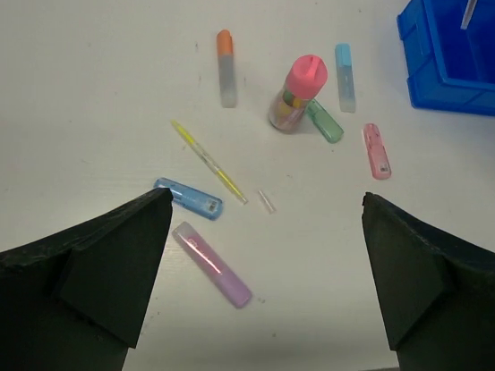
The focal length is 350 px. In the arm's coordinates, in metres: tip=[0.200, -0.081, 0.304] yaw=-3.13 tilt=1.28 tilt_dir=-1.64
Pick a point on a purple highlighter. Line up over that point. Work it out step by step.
Purple highlighter: pixel (212, 252)
Where the gripper would land: (207, 263)
Error right in the image: about 0.005 m
Error up in the image: about 0.012 m
Image right, in the arm's axes = (cos(yaw), sin(yaw)) = (cos(-3.13), sin(-3.13)) = (-1.000, -0.012)
Image up, in the arm's axes = (-sin(yaw), cos(yaw)) = (0.012, -1.000)
Move = error right * image right + error up * image up = 0.005 * (-1.000, -0.012) + 0.012 * (0.012, -1.000) = (-0.005, -0.012) m
New position = tip + move = (0.200, -0.081) + (-0.005, -0.012) = (0.195, -0.093) m
Length of the move = sqrt((-0.005)^2 + (-0.012)^2) = 0.013 m
Already lined up (within 0.02 m)? 0.013 < 0.02, so yes
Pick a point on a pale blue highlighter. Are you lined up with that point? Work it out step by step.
Pale blue highlighter: pixel (345, 89)
Where the gripper would land: (207, 263)
Error right in the image: about 0.184 m
Error up in the image: about 0.262 m
Image right, in the arm's axes = (cos(yaw), sin(yaw)) = (cos(-3.13), sin(-3.13)) = (-1.000, -0.012)
Image up, in the arm's axes = (-sin(yaw), cos(yaw)) = (0.012, -1.000)
Move = error right * image right + error up * image up = 0.184 * (-1.000, -0.012) + 0.262 * (0.012, -1.000) = (-0.181, -0.264) m
New position = tip + move = (0.200, -0.081) + (-0.181, -0.264) = (0.019, -0.345) m
Length of the move = sqrt((-0.181)^2 + (-0.264)^2) = 0.320 m
Lined up (within 0.02 m)? 0.320 >= 0.02, so no
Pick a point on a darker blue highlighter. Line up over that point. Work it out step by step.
Darker blue highlighter: pixel (188, 198)
Where the gripper would land: (207, 263)
Error right in the image: about -0.028 m
Error up in the image: about 0.073 m
Image right, in the arm's axes = (cos(yaw), sin(yaw)) = (cos(-3.13), sin(-3.13)) = (-1.000, -0.012)
Image up, in the arm's axes = (-sin(yaw), cos(yaw)) = (0.012, -1.000)
Move = error right * image right + error up * image up = -0.028 * (-1.000, -0.012) + 0.073 * (0.012, -1.000) = (0.029, -0.073) m
New position = tip + move = (0.200, -0.081) + (0.029, -0.073) = (0.229, -0.154) m
Length of the move = sqrt(0.029^2 + (-0.073)^2) = 0.079 m
Already lined up (within 0.02 m)? 0.079 >= 0.02, so no
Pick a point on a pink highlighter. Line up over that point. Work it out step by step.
Pink highlighter: pixel (377, 150)
Where the gripper would land: (207, 263)
Error right in the image: about 0.228 m
Error up in the image: about 0.165 m
Image right, in the arm's axes = (cos(yaw), sin(yaw)) = (cos(-3.13), sin(-3.13)) = (-1.000, -0.012)
Image up, in the arm's axes = (-sin(yaw), cos(yaw)) = (0.012, -1.000)
Move = error right * image right + error up * image up = 0.228 * (-1.000, -0.012) + 0.165 * (0.012, -1.000) = (-0.226, -0.168) m
New position = tip + move = (0.200, -0.081) + (-0.226, -0.168) = (-0.026, -0.249) m
Length of the move = sqrt((-0.226)^2 + (-0.168)^2) = 0.282 m
Already lined up (within 0.02 m)? 0.282 >= 0.02, so no
